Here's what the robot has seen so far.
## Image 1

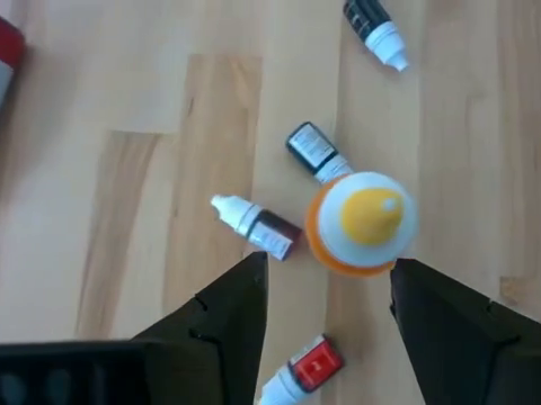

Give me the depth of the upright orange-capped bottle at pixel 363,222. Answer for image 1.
Approx. 0.093 m.
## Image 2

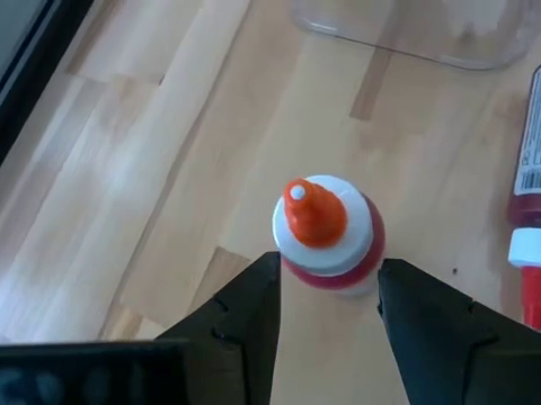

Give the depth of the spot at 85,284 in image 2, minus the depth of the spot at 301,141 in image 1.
0.047 m.
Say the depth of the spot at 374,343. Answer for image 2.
Approx. 0.171 m.
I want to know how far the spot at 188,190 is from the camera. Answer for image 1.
Approx. 0.204 m.
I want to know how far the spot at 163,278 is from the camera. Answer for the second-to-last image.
Approx. 0.199 m.
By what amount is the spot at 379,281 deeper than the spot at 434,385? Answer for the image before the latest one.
Approx. 0.109 m.
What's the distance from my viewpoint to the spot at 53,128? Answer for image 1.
Approx. 0.217 m.
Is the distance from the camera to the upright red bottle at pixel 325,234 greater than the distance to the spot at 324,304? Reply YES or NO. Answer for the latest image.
NO.
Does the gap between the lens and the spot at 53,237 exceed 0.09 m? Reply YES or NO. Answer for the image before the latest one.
YES.
